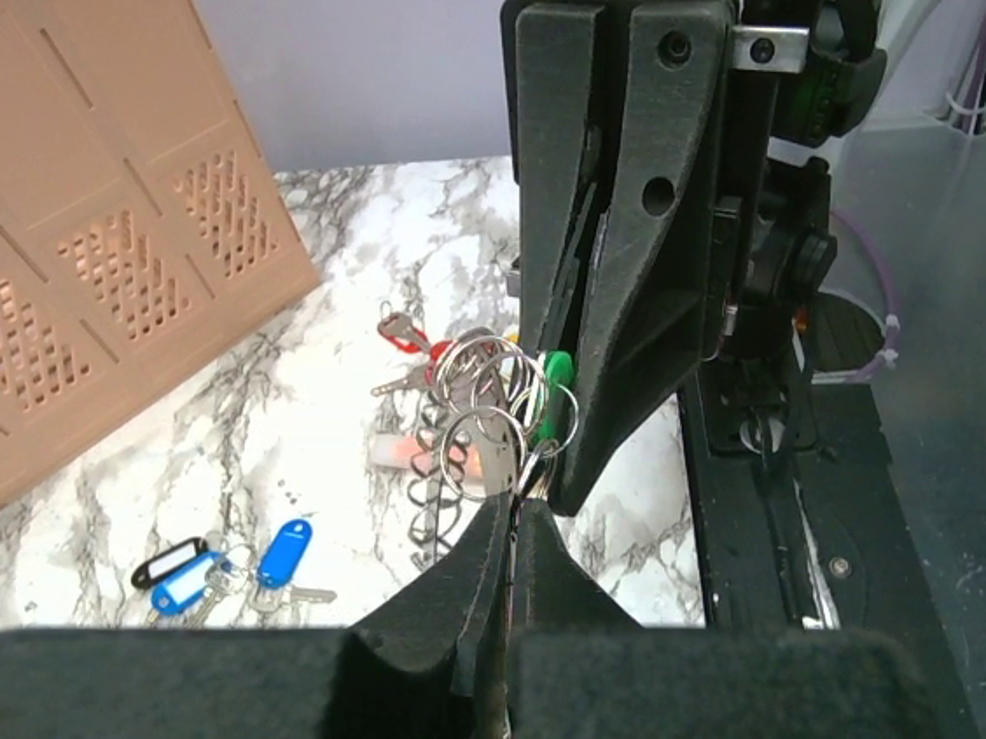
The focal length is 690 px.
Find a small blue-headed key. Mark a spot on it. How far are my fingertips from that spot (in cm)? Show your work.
Where the fingertips would meet: pixel (518, 514), depth ≈ 14.9 cm
Small blue-headed key: pixel (285, 551), depth ≈ 43.0 cm
Forward = object depth - fingertip depth = 43.0 - 14.9 = 28.1 cm
Right of the fingertips ≈ -15.9 cm
Down from the fingertips ≈ 5.9 cm
Distance = sqrt(forward^2 + right^2 + down^2) = sqrt(28.1^2 + (-15.9)^2 + 5.9^2) = 32.8 cm
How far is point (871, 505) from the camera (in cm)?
41.8
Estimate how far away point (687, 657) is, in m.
0.033
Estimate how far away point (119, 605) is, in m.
0.422
